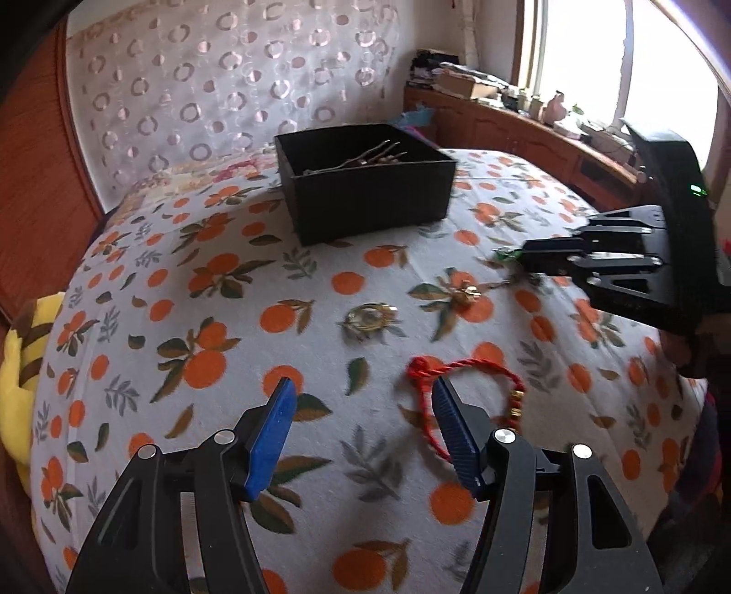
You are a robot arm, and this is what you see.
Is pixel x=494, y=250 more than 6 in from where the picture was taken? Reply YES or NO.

YES.

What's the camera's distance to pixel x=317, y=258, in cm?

19.3 cm.

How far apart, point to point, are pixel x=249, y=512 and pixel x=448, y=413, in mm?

Straight line: 95 mm.

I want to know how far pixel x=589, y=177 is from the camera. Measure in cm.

83.7 cm from the camera.

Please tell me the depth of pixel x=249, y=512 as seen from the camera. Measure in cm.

9.1 cm.

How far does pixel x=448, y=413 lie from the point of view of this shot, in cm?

The depth is 9.3 cm.

